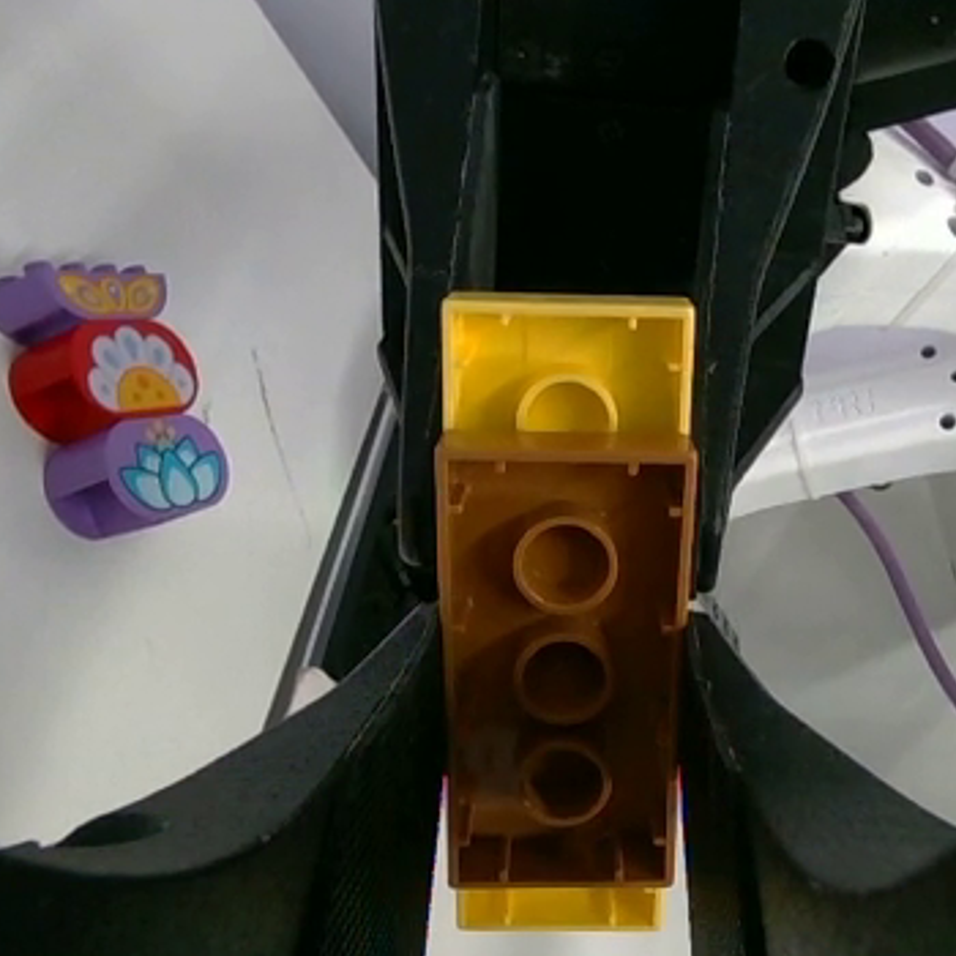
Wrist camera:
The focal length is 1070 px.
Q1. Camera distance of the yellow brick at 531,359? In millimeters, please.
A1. 129 mm

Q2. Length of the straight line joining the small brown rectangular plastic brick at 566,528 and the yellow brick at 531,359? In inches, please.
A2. 0.8 in

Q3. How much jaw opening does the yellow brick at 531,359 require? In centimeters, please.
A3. 1.6 cm

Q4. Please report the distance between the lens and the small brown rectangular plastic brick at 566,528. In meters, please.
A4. 0.129 m

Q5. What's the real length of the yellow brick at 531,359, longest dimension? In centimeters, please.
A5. 2.9 cm

